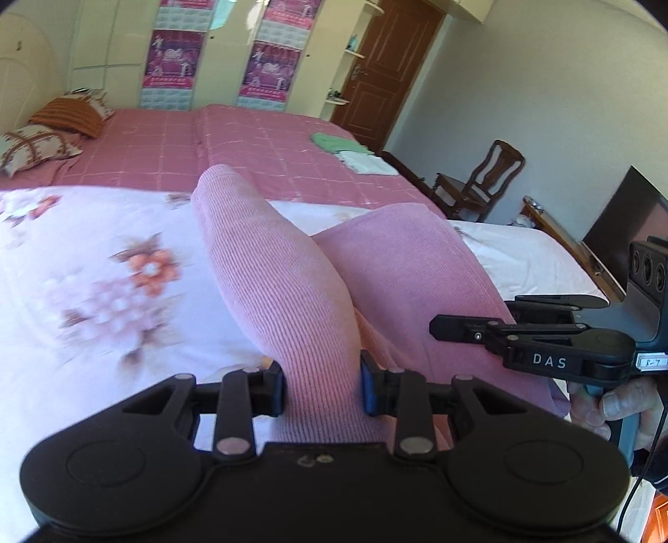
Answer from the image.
What's the distance to the spot at column 126, row 235 from the camera position? Round it. Spell it out. One foot.
Tell me if the spot at column 94, row 83 is nearer to the camera than 9 feet. Yes.
Estimate the camera's range to the spot at column 347, row 159. Round it. Spell it out. Four feet.
Tell me how far into the scene the spot at column 566, row 131 sits, measured from the camera. Round it. Spell it out. Five feet.
